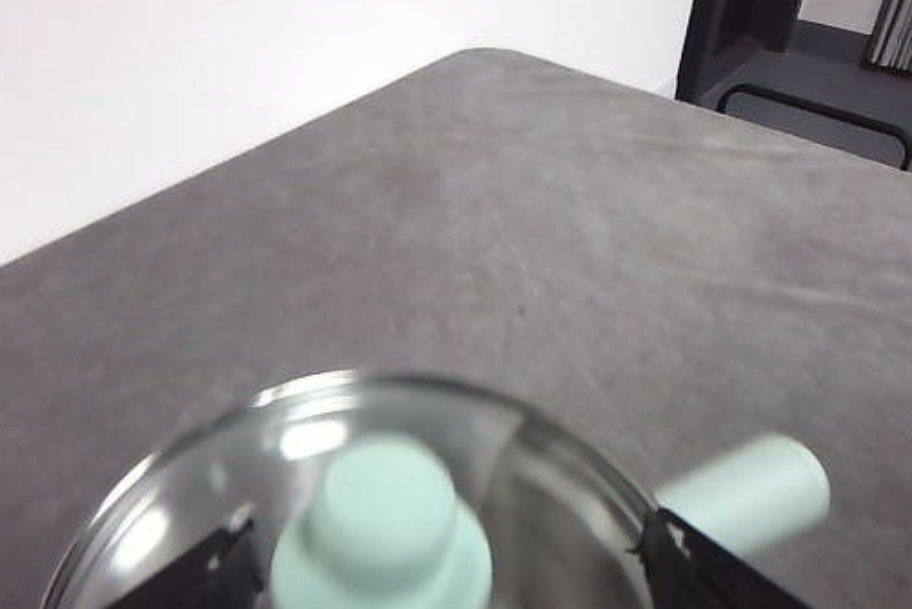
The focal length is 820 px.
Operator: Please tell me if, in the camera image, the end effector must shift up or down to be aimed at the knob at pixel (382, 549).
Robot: down
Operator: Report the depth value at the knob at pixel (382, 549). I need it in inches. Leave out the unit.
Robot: 6.7
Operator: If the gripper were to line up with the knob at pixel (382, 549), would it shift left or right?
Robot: left
